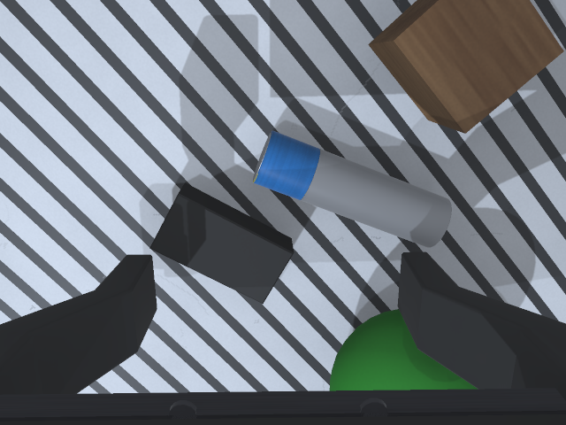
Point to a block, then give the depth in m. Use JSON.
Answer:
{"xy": [223, 243], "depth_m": 0.165}

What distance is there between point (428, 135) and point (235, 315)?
9.7 cm

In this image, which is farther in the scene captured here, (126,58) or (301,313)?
(301,313)

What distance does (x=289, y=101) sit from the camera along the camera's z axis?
0.550ft

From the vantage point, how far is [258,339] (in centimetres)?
19.3

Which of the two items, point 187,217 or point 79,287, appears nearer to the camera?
point 187,217

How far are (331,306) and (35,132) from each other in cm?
12.2

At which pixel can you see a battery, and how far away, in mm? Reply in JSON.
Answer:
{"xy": [352, 190], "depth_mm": 159}

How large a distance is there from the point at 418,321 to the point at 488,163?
0.228 feet

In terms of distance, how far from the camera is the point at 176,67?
0.534ft

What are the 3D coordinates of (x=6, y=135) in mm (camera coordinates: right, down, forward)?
(-93, -26, 167)

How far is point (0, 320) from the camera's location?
0.612 feet

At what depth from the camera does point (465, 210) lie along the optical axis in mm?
181

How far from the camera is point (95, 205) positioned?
175mm

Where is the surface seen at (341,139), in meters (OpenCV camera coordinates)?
(0.020, -0.025, 0.172)

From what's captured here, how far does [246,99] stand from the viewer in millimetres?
167

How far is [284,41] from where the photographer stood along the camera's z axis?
16.2 cm

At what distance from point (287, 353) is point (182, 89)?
0.11 m
